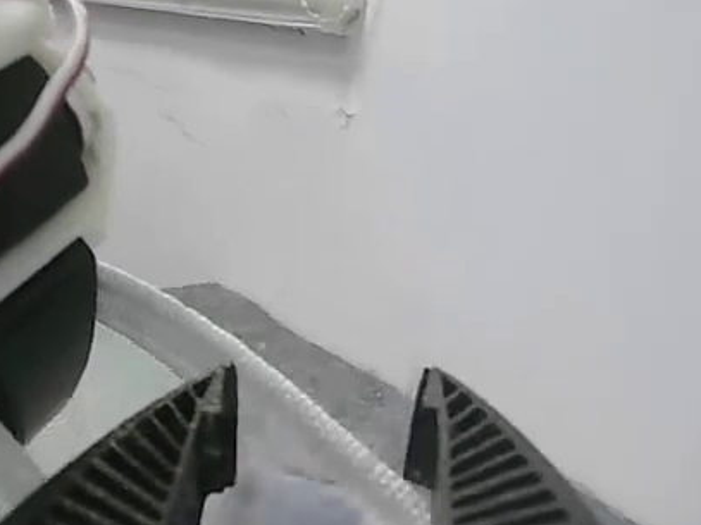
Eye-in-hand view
As the crow flies, the surface at (371, 193) to the surface at (240, 317) is one hundred forty-six millimetres.
Looking through the camera, the surface at (538, 362) is about four hundred seventy-seven millimetres away.
Measured in 3D, the distance from the surface at (150, 253) to the surface at (366, 241) is two hundred seventy-seven millimetres.
The surface at (538, 362) lies at a distance from the surface at (663, 198) of about one hundred twenty-one millimetres.
Out of the surface at (366, 241) and the surface at (663, 198), the one further from the camera is the surface at (366, 241).
